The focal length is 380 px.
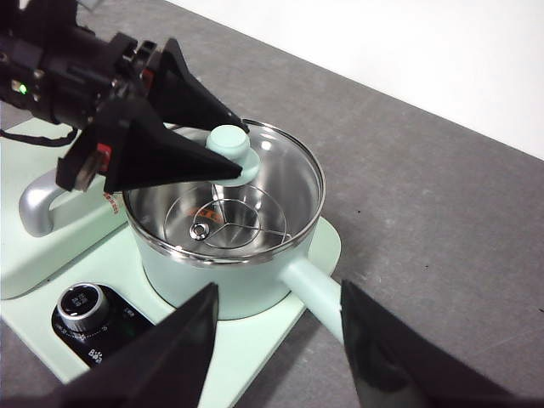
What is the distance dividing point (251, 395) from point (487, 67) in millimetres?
574

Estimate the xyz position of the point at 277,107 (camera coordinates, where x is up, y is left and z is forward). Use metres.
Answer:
(0.159, 0.002, 0.640)

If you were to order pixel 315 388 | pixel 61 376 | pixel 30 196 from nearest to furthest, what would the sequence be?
1. pixel 61 376
2. pixel 30 196
3. pixel 315 388

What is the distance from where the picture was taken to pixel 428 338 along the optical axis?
0.388 meters

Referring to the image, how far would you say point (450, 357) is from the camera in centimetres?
7.9

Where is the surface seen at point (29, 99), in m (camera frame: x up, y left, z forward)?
(0.060, 0.145, 0.224)

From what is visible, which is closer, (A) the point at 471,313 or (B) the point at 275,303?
(B) the point at 275,303

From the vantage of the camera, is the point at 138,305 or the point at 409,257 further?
the point at 409,257

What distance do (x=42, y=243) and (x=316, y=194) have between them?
0.226 metres

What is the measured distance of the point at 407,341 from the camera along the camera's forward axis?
3.31 inches

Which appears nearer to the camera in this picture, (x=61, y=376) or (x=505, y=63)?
(x=61, y=376)

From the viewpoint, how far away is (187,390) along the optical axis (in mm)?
93

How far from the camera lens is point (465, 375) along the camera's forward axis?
0.072m

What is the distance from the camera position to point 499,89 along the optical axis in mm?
601

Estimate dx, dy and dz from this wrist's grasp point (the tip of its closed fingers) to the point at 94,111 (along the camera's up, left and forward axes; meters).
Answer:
(0.083, 0.109, 0.104)

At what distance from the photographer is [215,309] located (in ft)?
0.382

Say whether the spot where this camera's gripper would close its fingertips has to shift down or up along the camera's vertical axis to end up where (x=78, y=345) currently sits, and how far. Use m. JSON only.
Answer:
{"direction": "down", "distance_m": 0.079}

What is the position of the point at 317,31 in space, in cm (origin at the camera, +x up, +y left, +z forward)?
(32.2, -7.2, 72.2)

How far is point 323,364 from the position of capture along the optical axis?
360mm

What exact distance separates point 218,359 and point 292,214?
13.3 centimetres

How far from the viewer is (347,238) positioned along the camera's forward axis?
46.5cm

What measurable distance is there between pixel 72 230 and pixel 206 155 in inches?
6.29

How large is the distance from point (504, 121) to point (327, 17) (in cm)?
35.1

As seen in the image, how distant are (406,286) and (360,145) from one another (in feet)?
0.803

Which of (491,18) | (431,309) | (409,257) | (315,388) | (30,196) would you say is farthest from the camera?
(491,18)

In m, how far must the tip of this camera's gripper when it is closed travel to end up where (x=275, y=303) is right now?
0.214

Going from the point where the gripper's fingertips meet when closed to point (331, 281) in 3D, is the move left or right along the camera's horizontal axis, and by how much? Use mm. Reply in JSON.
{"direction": "right", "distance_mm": 38}
